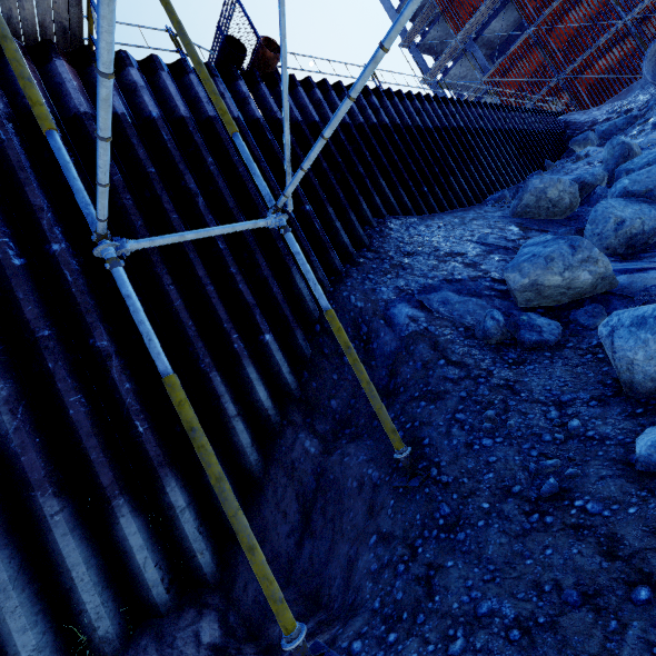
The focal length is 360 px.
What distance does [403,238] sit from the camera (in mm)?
7175

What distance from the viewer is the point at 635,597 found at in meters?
1.54

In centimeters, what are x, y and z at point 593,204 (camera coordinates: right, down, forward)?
(586, -275, 780)

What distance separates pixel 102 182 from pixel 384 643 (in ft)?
10.4

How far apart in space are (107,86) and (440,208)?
9.09 m

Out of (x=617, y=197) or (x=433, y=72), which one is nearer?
(x=617, y=197)

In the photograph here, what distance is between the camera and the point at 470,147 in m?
11.7

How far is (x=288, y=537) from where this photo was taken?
13.2 feet

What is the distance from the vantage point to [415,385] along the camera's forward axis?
427 centimetres

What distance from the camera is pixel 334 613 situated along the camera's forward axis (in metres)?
3.02

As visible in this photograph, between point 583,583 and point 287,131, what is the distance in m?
3.56

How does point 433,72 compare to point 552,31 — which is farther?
point 433,72

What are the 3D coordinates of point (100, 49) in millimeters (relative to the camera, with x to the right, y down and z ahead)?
(-885, -1087, 1394)

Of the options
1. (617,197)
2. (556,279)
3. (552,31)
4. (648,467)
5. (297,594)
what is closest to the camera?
(648,467)

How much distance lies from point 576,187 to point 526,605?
765 cm

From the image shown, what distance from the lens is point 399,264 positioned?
21.2 ft

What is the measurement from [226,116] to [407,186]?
636 cm

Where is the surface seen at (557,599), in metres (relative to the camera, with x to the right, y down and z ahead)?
(1.13, 1.33, 1.74)

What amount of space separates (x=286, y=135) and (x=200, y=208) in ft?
9.83

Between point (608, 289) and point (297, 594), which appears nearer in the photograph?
point (297, 594)

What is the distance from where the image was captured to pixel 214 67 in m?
6.73

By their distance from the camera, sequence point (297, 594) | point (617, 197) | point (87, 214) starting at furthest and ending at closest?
1. point (617, 197)
2. point (297, 594)
3. point (87, 214)

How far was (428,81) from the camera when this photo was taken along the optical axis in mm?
30781
